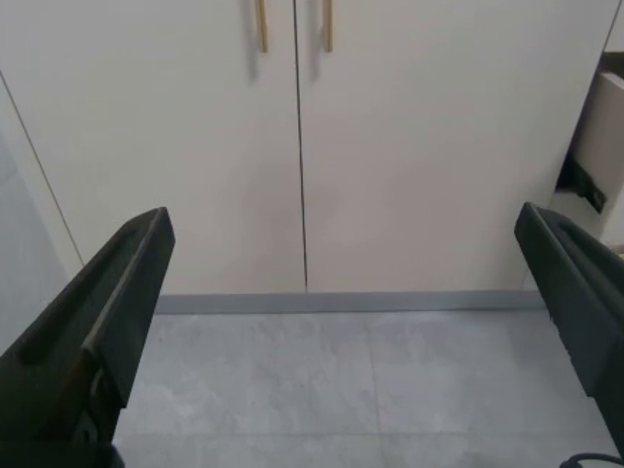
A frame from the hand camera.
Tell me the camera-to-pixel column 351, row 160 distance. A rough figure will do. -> The depth is 71 cm.
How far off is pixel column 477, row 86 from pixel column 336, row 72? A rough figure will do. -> That's roughly 20 cm.
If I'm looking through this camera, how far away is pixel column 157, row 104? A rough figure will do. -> 65 cm, roughly.
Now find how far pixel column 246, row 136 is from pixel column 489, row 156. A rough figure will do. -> I get 37 cm.
